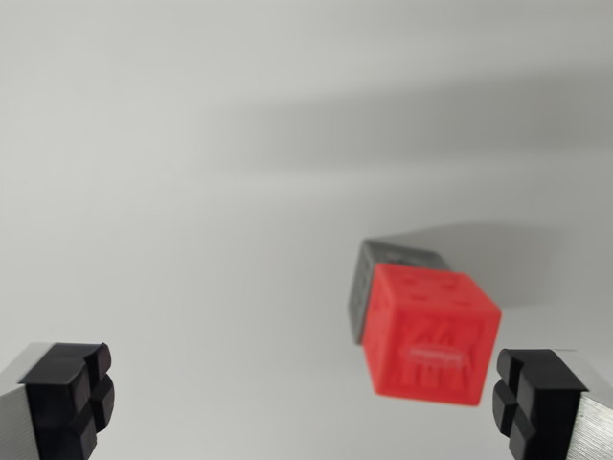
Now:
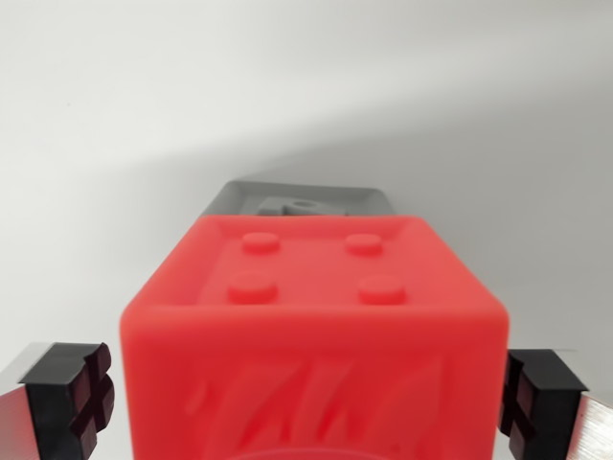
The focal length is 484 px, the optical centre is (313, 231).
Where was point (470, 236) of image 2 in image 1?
[478, 280]
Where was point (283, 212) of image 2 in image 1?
[399, 261]
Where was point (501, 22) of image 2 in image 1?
[505, 183]
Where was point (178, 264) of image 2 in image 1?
[393, 285]
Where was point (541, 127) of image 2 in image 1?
[519, 232]
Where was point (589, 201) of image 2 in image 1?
[538, 270]
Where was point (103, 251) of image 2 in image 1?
[293, 266]
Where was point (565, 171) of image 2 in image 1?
[528, 254]
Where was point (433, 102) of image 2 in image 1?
[469, 214]
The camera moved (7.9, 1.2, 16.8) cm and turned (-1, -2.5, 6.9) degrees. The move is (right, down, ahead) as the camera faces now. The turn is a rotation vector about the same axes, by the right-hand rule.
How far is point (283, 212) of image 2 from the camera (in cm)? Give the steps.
Match in image 1: (399, 261)
Lens distortion: small
Corrected for the turn = (399, 261) rotated by (1, 2.5, -6.9) degrees = (423, 241)
Parallax in x = 423 - 283 = 140 px
Pixels from centre = 423 - 313 = 110 px
Depth = (focal length * move right - pixels from centre * move ahead) / parallax = (484 * 7.9 - 110 * 16.8) / 140 = (3823.6 - 1848) / 140 = 1975.6 / 140 = 14.1 cm
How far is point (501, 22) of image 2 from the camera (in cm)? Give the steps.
Match in image 1: (505, 183)
Lens distortion: small
Corrected for the turn = (505, 183) rotated by (1, 2.5, -6.9) degrees = (522, 149)
Parallax in y = 149 - 22 = 127 px
Pixels from centre = 149 - 231 = -82 px
Depth = (focal length * move down - pixels from centre * move ahead) / parallax = (484 * 1.2 - (-82) * 16.8) / 127 = (580.8 - (-1377.6)) / 127 = 1958.4 / 127 = 15.4 cm
